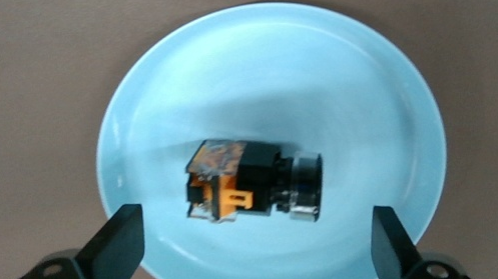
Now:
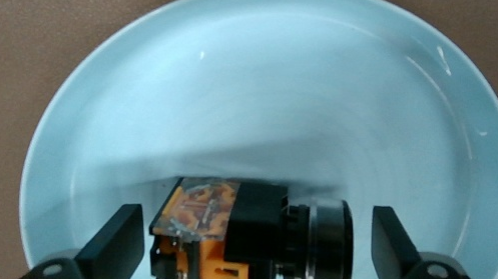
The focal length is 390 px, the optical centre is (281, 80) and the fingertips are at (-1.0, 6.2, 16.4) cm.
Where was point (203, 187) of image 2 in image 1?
[220, 146]
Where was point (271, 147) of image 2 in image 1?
[268, 117]
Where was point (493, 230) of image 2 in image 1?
[430, 178]
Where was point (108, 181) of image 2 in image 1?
[155, 143]
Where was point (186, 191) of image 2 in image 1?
[209, 148]
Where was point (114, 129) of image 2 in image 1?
[159, 105]
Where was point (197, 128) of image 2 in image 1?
[216, 104]
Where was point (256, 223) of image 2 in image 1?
[257, 166]
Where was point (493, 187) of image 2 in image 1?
[428, 147]
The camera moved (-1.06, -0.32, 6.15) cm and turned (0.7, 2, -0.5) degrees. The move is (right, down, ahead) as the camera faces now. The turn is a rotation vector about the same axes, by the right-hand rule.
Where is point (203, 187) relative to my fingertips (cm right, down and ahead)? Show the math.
Match in image 1: (220, 146)
Lens distortion: small
Without the rotation = (220, 146) rotated by (-0.7, -2, 0.5) degrees = (205, 151)
Shift in y = 151 - 187 = -36 px
Pixels from centre = 151 - 80 = 71 px
Depth = (focal length · move down - pixels from centre · move ahead) / shift = (390 · (-0.32) - 71 · 6.15) / (-36) = (-124.8 - 436.65) / (-36) = -561.45 / (-36) = 15.6 cm
Right of the camera = (x - centre x) · depth / focal length = (203 - 281) · 15.6 / 390 = -3.1 cm
Down from the camera = (y - centre y) · depth / focal length = (187 - 80) · 15.6 / 390 = 4.3 cm
Offset = (right, down, depth) - fingertips = (-3.1, 4.3, 15.6) - (-1.0, 6.2, 16.4) = (-2.1, -1.9, -0.8) cm
Between the fingers? no
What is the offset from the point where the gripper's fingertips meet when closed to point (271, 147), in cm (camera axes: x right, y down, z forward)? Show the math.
Match in image 1: (268, 117)
Lens distortion: small
Without the rotation = (268, 117) rotated by (-0.7, -2, 0.5) degrees = (254, 122)
Shift in y = 122 - 147 = -25 px
Pixels from centre = 122 - 80 = 42 px
Depth = (focal length · move down - pixels from centre · move ahead) / shift = (390 · (-0.32) - 42 · 6.15) / (-25) = (-124.8 - 258.3) / (-25) = -383.1 / (-25) = 15.3 cm
Right of the camera = (x - centre x) · depth / focal length = (271 - 281) · 15.3 / 390 = -0.4 cm
Down from the camera = (y - centre y) · depth / focal length = (147 - 80) · 15.3 / 390 = 2.6 cm
Offset = (right, down, depth) - fingertips = (-0.4, 2.6, 15.3) - (-1.0, 6.2, 16.4) = (0.6, -3.6, -1.1) cm
Between the fingers? no
